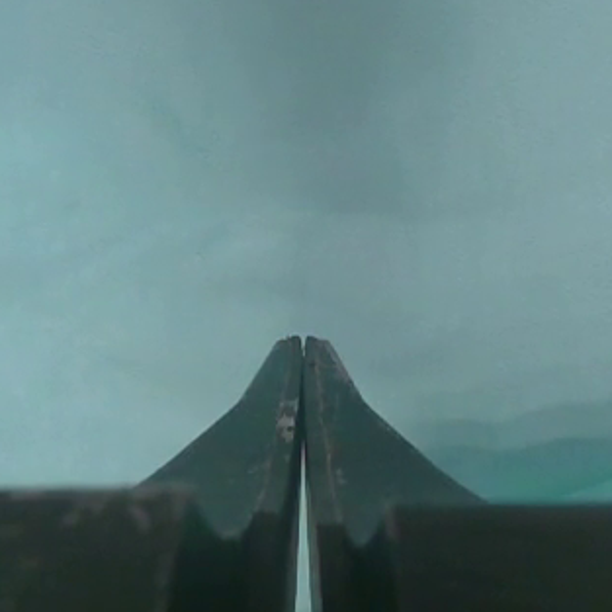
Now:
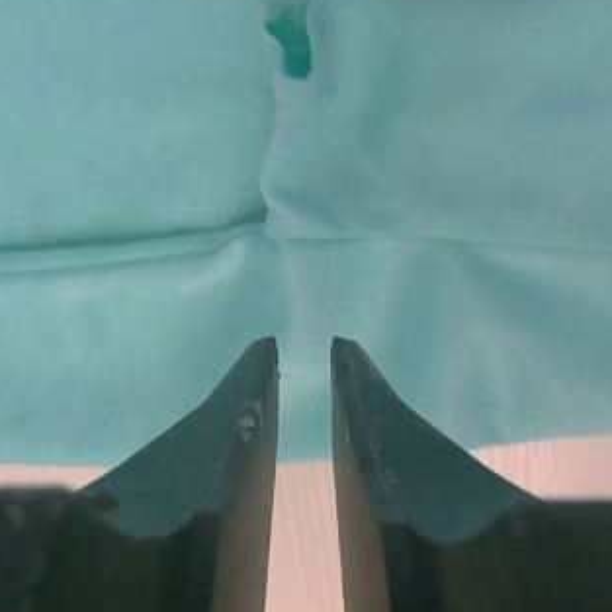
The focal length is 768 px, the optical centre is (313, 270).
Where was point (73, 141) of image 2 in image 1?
hidden
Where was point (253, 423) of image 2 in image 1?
on the gripper
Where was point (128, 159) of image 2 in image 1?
hidden
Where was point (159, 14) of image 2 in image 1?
hidden
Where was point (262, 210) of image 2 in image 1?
hidden
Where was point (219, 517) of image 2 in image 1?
on the gripper
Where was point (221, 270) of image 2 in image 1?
out of view
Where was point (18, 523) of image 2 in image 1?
on the gripper
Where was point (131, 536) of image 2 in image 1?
on the gripper
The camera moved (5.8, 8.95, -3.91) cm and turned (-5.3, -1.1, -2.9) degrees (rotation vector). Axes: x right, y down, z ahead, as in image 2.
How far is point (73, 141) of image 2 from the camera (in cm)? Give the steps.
In image 1: hidden, so can't triangulate
Depth: about 28.1 cm
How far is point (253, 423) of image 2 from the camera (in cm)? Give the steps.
In image 1: it moves with the camera, so can't triangulate
Depth: about 10.0 cm
